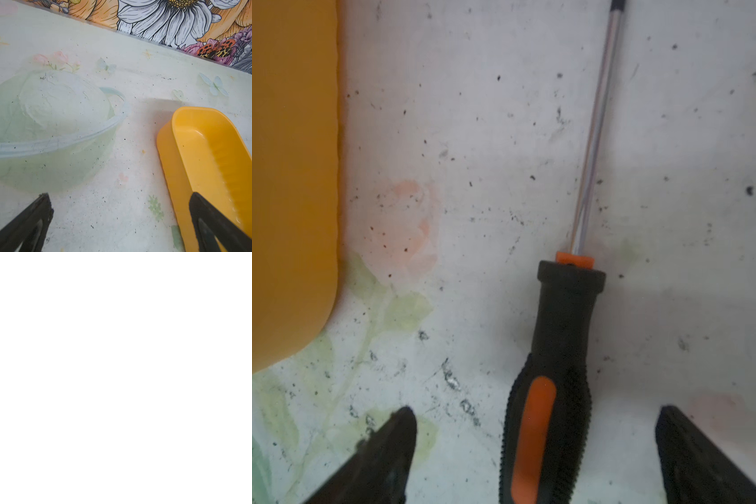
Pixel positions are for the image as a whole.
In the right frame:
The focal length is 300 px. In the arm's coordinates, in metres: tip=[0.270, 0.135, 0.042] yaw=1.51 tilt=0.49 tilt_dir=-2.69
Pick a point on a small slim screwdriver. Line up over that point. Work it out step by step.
Small slim screwdriver: pixel (564, 320)
Spot straight below the gripper: (538, 408)
Gap right in the image ~ 0.007 m
Gap up in the image ~ 0.026 m
Image right, in the arm's axes = (cos(yaw), sin(yaw)) = (cos(1.51), sin(1.51)) = (0.061, 0.998)
Image up, in the arm's axes = (-sin(yaw), cos(yaw)) = (-0.998, 0.061)
Move = gap right * image right + gap up * image up = 0.007 * (0.061, 0.998) + 0.026 * (-0.998, 0.061) = (-0.026, 0.009) m
Goal = tip + move = (0.270, 0.135) + (-0.026, 0.009) = (0.244, 0.144) m
Length of the move = sqrt((-0.026)**2 + 0.009**2) = 0.028 m
Already lined up (within 0.02 m)? 0.028 >= 0.02, so no
